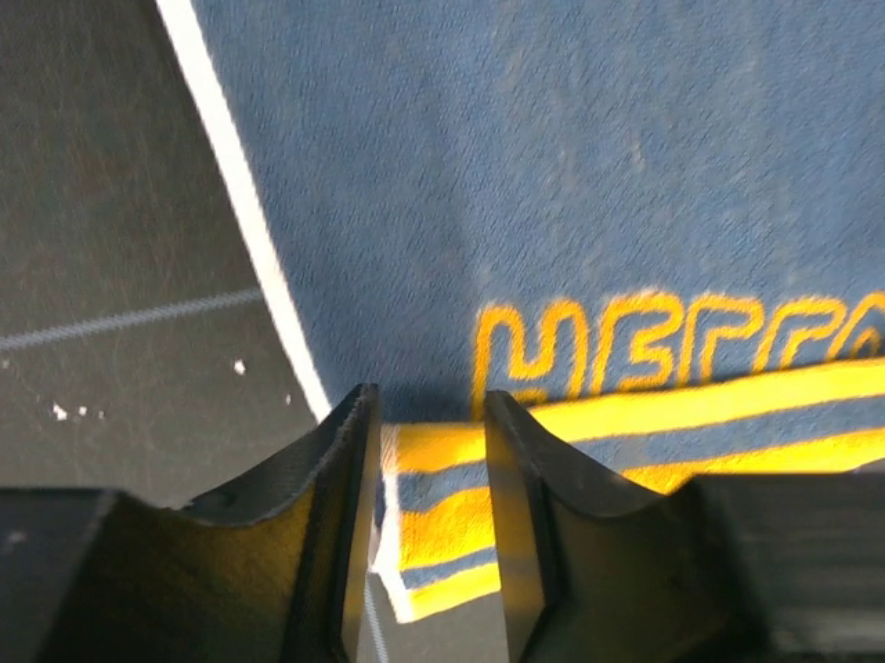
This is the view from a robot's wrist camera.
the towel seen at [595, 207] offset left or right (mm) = 46 right
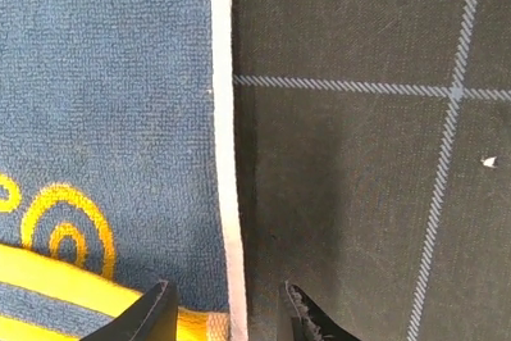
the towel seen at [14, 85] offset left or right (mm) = 72 left
